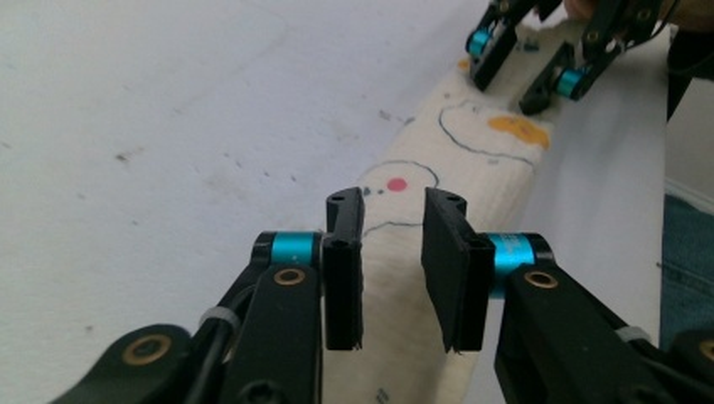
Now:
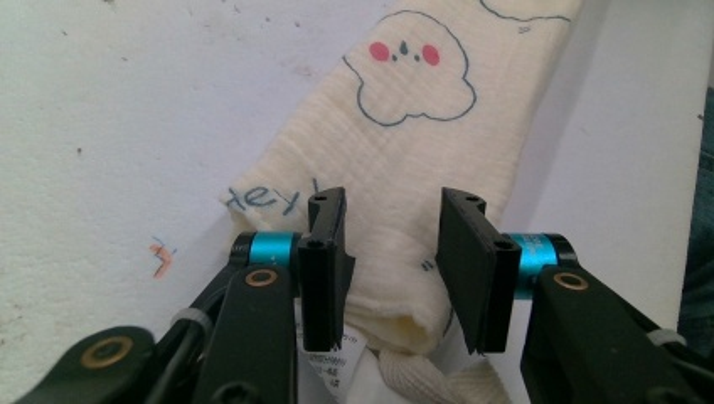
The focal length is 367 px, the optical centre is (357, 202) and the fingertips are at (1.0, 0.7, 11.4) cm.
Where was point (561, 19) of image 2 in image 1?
[525, 162]
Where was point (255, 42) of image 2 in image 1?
[254, 200]
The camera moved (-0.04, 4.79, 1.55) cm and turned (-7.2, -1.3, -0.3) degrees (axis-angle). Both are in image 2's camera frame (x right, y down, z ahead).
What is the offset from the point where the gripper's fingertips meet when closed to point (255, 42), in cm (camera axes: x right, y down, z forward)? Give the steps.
Match in image 1: (254, 200)
Lens distortion: small
Without the rotation = (254, 200) rotated by (7.2, 1.3, 0.3) degrees = (262, 153)
Shift in y = 153 - 42 = 111 px
Pixels from centre = 153 - 202 = -49 px
Depth = (focal length * move down - pixels from centre * move ahead) / shift = (367 * 4.79 - (-49) * 1.55) / 111 = (1757.93 - (-75.95)) / 111 = 1833.88 / 111 = 16.5 cm
Right of the camera = (x - centre x) * depth / focal length = (255 - 357) * 16.5 / 367 = -4.6 cm
Down from the camera = (y - centre y) * depth / focal length = (42 - 202) * 16.5 / 367 = -7.2 cm
Offset = (right, down, depth) - fingertips = (-4.6, -7.2, 16.5) - (1.0, 0.7, 11.4) = (-5.6, -7.9, 5.1) cm
Would closing now pinch that exact spot? no
